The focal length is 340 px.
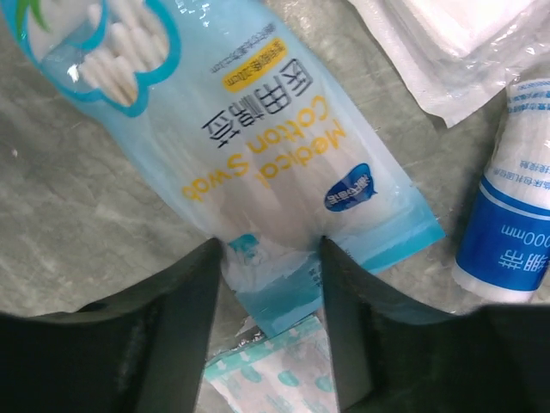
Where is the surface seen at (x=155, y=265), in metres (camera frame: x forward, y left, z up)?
(0.155, 0.058, -0.028)

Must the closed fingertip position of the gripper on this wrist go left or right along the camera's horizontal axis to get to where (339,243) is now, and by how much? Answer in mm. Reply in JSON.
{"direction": "right", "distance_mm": 30}

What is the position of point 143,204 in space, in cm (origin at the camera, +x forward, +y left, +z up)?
(14.5, 5.9, 0.0)

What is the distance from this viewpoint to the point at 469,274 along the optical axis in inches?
5.26

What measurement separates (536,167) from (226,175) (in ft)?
0.347

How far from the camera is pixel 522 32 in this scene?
11.2 centimetres

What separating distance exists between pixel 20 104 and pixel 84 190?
4.0 centimetres

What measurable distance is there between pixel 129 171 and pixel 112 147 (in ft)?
0.038

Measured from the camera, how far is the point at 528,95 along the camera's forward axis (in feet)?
0.369

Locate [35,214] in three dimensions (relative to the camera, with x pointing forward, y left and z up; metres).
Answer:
(0.146, 0.107, -0.005)

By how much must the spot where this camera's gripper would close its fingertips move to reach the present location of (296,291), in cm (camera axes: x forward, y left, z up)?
(0.2, -1.2, -2.0)

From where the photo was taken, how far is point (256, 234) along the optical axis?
13.6 centimetres

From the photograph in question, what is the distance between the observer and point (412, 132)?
0.447 ft

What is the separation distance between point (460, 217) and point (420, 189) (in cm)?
2.3

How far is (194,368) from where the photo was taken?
0.343ft

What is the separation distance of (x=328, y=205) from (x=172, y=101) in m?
0.068

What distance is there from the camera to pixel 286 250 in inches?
5.55

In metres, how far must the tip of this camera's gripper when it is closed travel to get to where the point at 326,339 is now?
0.059

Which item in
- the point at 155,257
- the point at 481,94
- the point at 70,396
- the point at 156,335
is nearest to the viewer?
the point at 70,396

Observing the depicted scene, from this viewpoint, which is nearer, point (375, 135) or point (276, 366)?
point (375, 135)

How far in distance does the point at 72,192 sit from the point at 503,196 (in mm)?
170

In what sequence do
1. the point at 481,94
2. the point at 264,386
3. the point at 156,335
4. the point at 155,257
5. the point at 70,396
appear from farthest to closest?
the point at 264,386 → the point at 155,257 → the point at 481,94 → the point at 156,335 → the point at 70,396

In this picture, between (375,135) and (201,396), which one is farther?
(201,396)

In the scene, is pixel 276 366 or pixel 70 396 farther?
pixel 276 366

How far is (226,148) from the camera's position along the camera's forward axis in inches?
4.63

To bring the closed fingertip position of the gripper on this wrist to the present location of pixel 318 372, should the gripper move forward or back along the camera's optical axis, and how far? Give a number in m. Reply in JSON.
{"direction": "forward", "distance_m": 0.023}

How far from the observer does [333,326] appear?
0.106 metres
